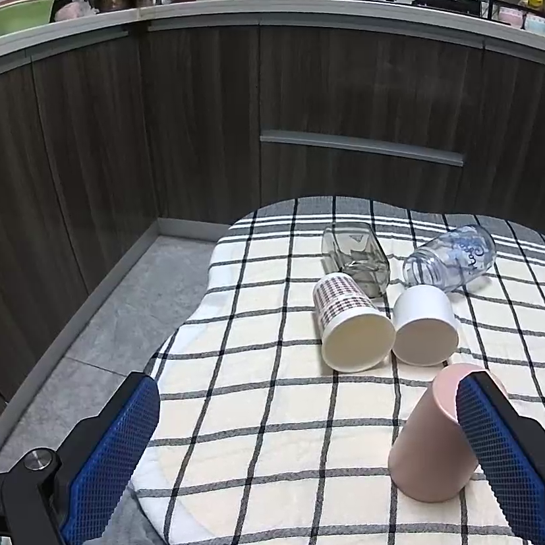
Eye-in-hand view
<question>If I poke the pink cup at 431,457 on its right side, will it slide toward the centre of the photo?</question>
<answer>yes</answer>
<question>Suppose the pink cup at 431,457 were placed in the white cup at 358,335's spot. Would it appear larger in the camera image than it does now?</question>
<answer>no</answer>
<question>Pulling the white cup at 358,335 to centre it in the picture: is the leading edge its left or right side?</question>
<answer>left</answer>
<question>If something moved straight from the lens to each object at the same pace, which trip, to the white cup at 358,335 or the pink cup at 431,457, would be quicker?</question>
<answer>the pink cup</answer>
